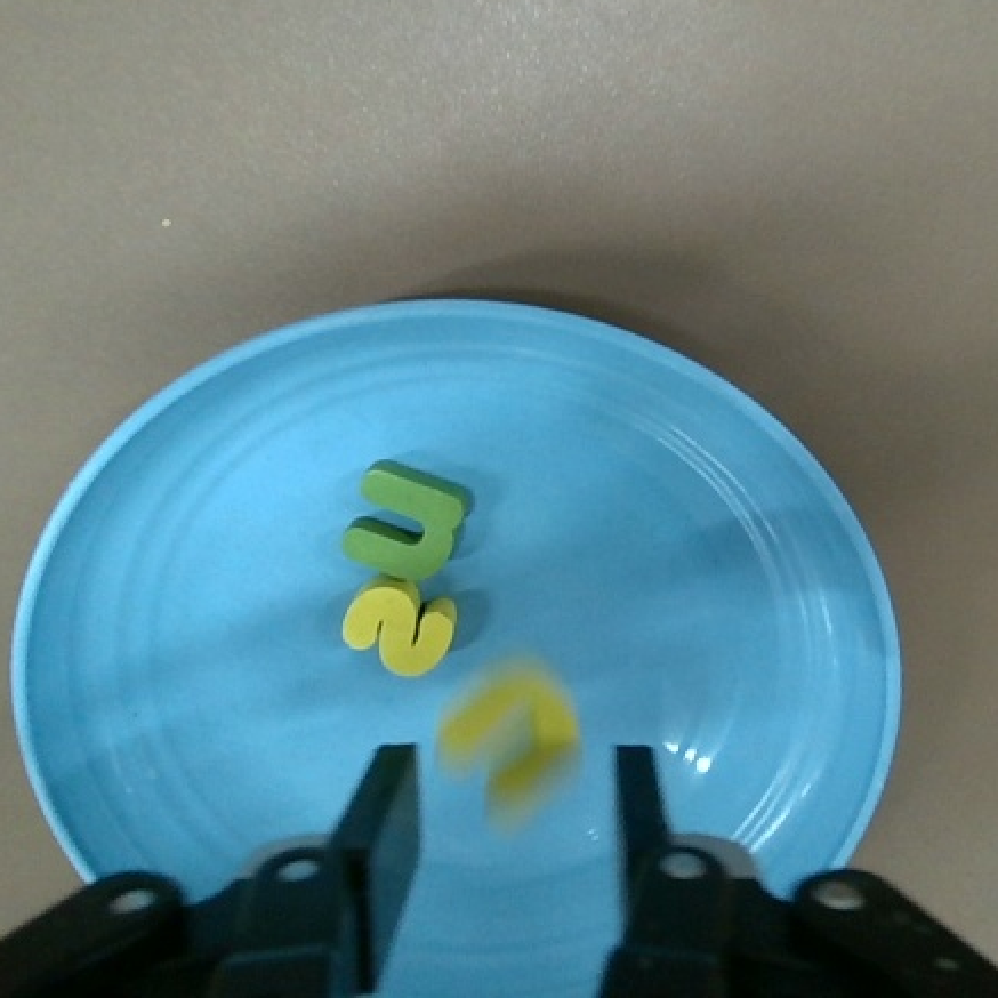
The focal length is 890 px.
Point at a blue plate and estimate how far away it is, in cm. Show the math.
Pixel: (661, 546)
Opposite edges: (67, 491), (873, 805)
Apparent size = √((873 - 67)² + (805 - 491)²) = 865 px
Real size ≈ 19.0 cm
Distance from the camera = focal length × real size / apparent size = 890 × 19.0 / 865 = 19.5 cm
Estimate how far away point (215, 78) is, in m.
0.175
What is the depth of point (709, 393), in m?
0.177
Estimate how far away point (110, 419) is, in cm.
19.7
